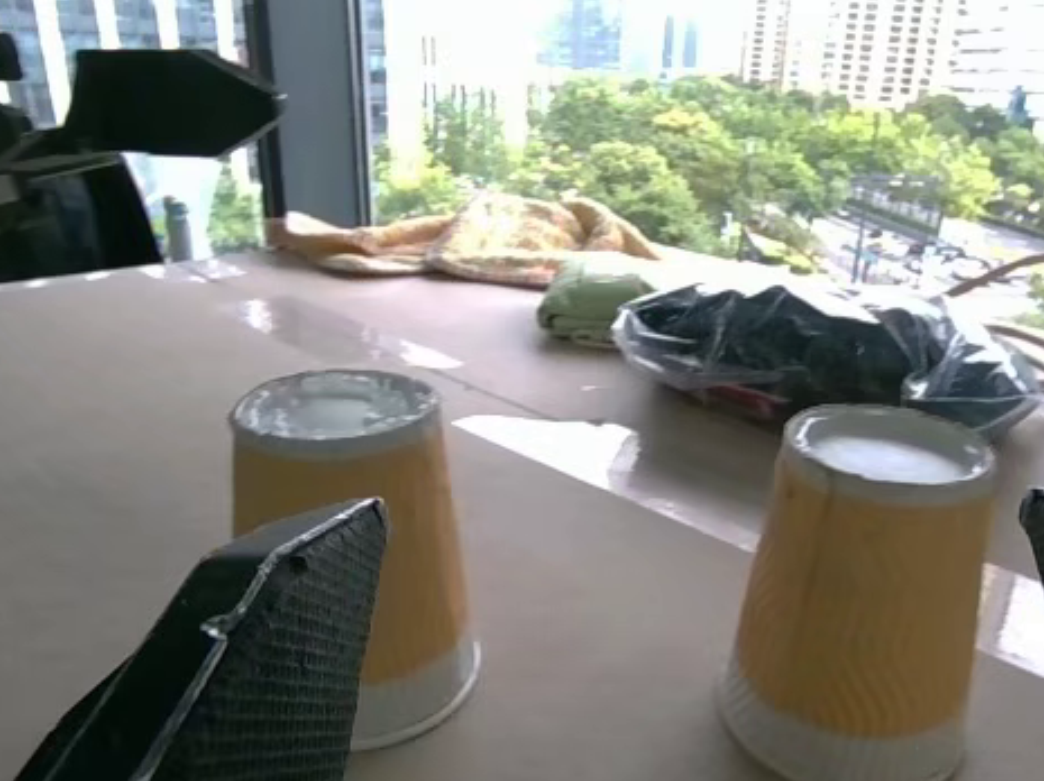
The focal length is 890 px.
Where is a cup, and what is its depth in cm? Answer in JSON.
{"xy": [847, 674], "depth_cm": 21.0}
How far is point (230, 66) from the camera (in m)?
0.223
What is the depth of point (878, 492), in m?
0.199
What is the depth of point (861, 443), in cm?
22.2
